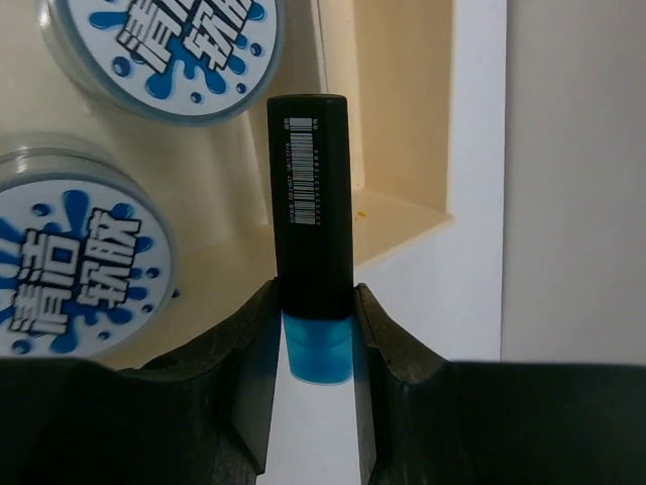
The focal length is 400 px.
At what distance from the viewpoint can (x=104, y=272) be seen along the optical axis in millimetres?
121

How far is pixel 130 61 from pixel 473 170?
11.47 inches

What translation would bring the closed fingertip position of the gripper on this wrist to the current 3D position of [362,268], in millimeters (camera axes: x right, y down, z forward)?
(20, -6, 38)

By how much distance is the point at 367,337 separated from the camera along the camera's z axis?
91 mm

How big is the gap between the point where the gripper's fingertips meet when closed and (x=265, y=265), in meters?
0.050

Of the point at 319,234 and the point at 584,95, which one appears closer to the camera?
the point at 319,234

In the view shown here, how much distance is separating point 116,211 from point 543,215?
35.5 cm

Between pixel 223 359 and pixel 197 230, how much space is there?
0.144 meters

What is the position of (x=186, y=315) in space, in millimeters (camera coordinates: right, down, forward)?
(-61, 32, 164)

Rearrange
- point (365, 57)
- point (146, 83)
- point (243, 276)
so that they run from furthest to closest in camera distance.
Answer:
point (365, 57), point (243, 276), point (146, 83)

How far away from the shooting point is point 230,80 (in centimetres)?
12.6

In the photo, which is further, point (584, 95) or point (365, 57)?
point (584, 95)

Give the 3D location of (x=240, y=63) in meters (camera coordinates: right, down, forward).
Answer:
(-0.029, -0.056, 0.126)

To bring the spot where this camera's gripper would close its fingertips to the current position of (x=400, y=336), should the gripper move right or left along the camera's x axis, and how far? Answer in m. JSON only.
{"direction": "right", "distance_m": 0.022}

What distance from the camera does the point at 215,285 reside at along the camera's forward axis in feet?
0.598

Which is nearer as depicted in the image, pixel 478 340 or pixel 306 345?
pixel 306 345

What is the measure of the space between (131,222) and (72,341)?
0.041 m

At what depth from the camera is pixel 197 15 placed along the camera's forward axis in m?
0.114

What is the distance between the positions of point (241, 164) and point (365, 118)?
0.084 m

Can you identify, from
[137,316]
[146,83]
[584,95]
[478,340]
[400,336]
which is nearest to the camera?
[400,336]

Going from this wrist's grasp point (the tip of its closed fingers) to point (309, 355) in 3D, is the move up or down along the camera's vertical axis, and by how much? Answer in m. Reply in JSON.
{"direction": "down", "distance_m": 0.023}

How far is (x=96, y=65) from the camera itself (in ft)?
0.342

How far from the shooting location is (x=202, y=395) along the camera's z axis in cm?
5.5

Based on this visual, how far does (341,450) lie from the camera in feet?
1.179

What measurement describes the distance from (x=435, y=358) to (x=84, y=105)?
16.8cm

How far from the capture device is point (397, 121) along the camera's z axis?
22.7 cm

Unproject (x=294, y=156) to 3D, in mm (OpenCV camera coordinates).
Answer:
(-11, -25, 121)
